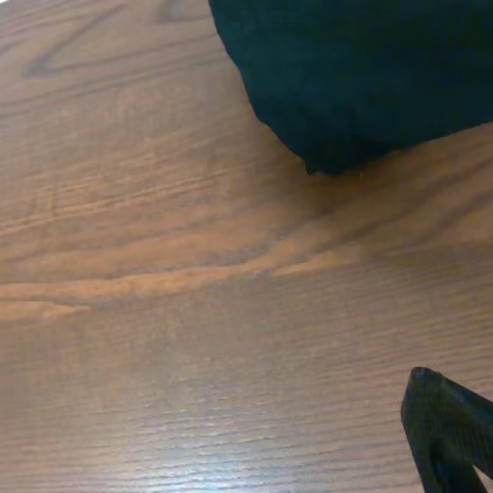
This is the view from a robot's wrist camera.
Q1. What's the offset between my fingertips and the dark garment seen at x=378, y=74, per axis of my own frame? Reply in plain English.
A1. Roughly 5.1 inches to the right, 2.1 inches up and 9.5 inches forward.

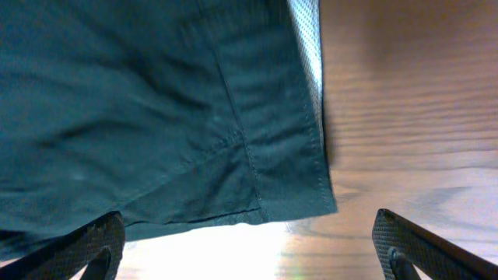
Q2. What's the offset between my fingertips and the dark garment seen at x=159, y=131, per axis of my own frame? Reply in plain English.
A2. Roughly 2.2 inches to the left, 0.4 inches up and 2.9 inches forward.

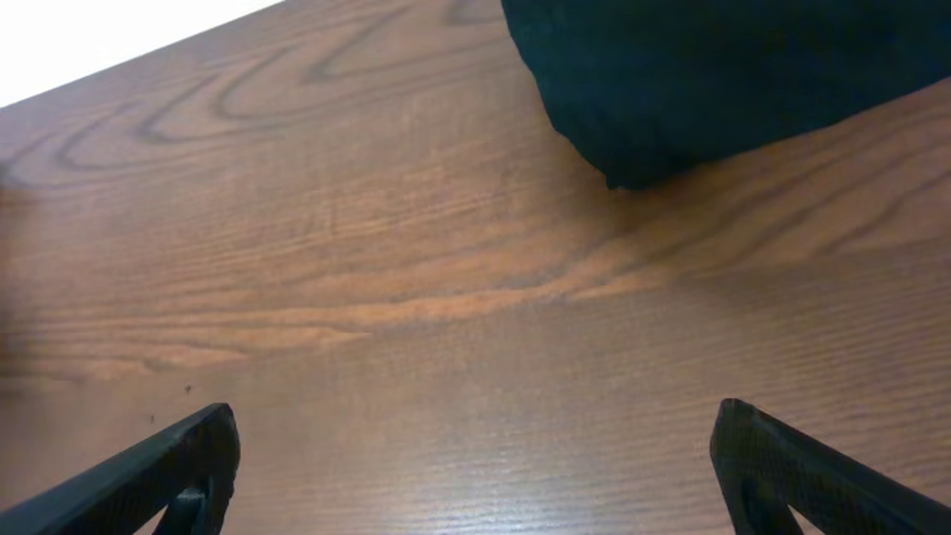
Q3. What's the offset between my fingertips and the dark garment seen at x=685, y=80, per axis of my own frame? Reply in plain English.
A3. Roughly 5.1 inches to the right, 2.1 inches up and 9.5 inches forward.

